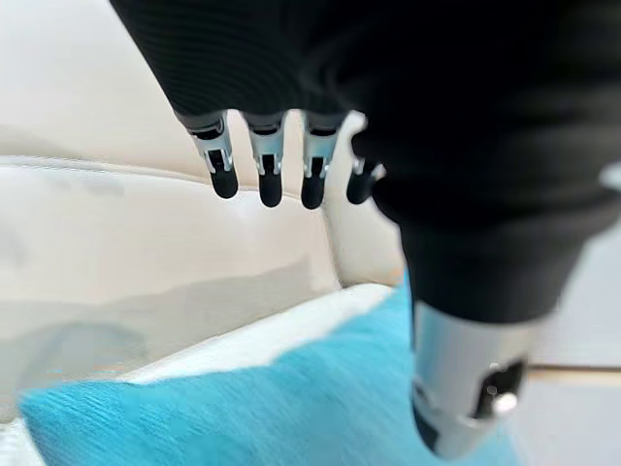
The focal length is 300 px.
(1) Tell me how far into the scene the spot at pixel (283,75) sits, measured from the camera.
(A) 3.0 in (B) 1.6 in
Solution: A
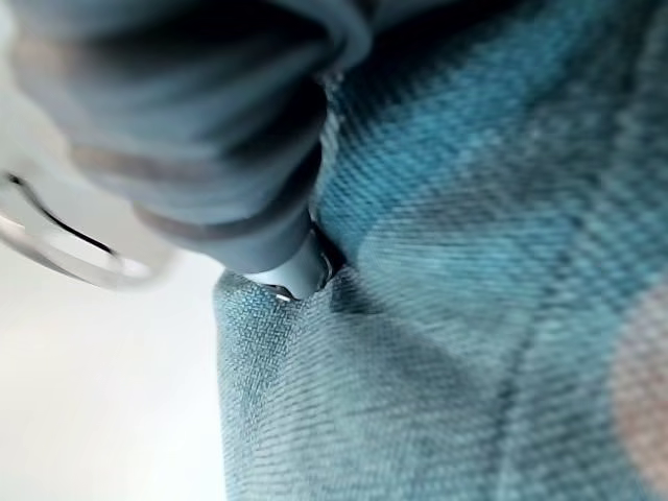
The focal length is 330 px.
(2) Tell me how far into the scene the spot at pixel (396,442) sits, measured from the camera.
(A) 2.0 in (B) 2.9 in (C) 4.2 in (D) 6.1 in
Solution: B
